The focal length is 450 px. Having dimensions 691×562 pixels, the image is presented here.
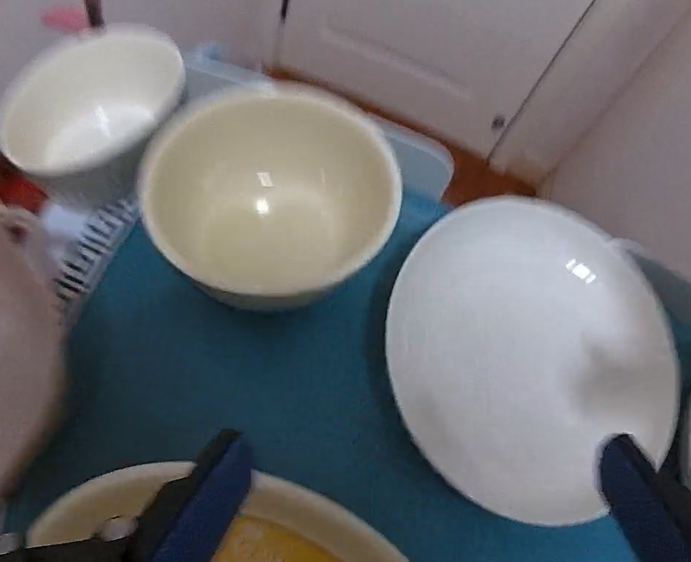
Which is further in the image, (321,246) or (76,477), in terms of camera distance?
(321,246)

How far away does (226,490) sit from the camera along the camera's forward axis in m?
0.091

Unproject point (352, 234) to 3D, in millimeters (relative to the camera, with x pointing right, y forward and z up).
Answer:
(3, 224, 23)

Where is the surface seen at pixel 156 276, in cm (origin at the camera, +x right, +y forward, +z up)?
(-9.8, 21.8, 0.4)

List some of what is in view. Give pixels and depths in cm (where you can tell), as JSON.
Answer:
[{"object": "white bowl", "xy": [88, 105]}, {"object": "cream bowl", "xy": [273, 193]}, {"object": "spiral notebook", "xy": [82, 251], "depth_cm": 21.8}, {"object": "plain white plate", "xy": [522, 363], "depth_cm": 21.9}, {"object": "blue cloth", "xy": [279, 392], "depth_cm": 20.1}]

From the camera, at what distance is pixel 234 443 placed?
0.322 feet

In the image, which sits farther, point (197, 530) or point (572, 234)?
point (572, 234)

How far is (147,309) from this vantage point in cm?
20.9

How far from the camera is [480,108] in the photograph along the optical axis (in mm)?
1049

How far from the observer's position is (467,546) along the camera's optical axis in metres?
0.178

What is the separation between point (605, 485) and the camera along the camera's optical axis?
0.087m

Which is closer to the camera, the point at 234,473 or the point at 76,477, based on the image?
the point at 234,473

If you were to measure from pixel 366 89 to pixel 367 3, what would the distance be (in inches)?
10.04

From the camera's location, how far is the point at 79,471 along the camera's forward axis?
0.165 meters

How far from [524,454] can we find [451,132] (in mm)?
1079

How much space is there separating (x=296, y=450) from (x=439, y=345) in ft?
0.276

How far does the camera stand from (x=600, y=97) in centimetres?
86.1

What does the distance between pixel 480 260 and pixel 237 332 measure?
0.131m
